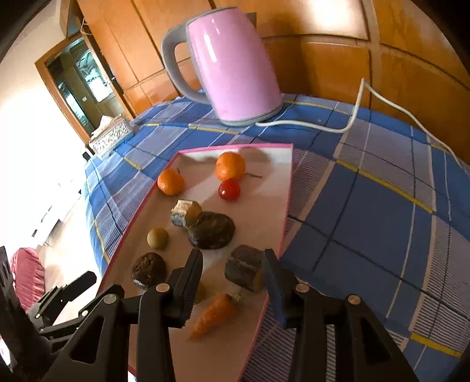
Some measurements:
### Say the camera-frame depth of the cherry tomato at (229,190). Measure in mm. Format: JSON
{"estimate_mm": 202}

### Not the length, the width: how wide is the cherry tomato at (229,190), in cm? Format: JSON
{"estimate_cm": 2.6}

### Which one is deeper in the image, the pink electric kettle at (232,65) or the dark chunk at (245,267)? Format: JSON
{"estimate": "pink electric kettle"}

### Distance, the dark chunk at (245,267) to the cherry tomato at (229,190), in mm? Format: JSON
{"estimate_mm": 100}

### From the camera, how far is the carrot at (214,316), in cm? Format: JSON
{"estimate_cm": 12.4}

